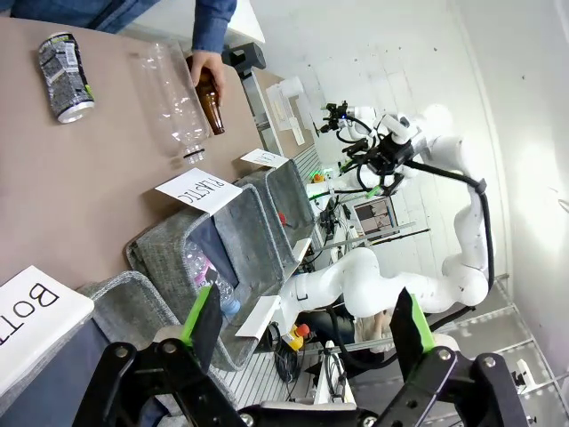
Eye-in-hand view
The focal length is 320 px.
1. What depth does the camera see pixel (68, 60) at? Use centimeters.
about 30.3 centimeters
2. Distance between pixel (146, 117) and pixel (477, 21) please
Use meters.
about 3.422 meters
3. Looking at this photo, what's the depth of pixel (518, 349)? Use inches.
about 111.6 inches
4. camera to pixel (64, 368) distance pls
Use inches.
about 10.1 inches
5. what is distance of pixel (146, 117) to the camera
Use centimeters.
about 50.5 centimeters
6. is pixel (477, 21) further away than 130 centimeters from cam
yes
